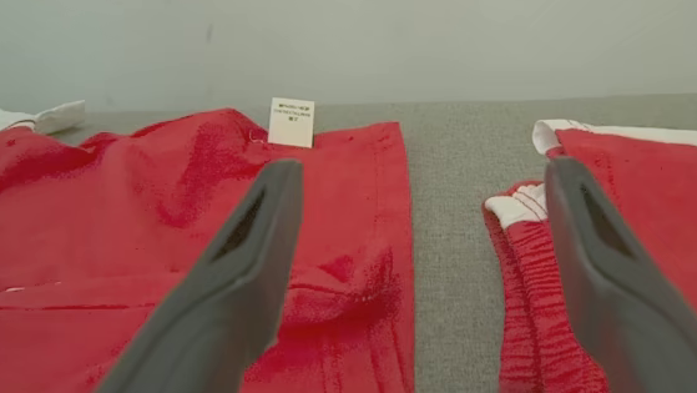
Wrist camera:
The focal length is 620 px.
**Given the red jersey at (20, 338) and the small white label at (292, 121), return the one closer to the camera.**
red jersey

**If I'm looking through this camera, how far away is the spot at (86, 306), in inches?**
10.0

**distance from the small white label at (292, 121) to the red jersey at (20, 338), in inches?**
6.7

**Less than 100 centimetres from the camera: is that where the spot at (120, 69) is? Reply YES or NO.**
YES

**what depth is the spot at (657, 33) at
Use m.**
0.511

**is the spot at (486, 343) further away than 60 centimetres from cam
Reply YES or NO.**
NO

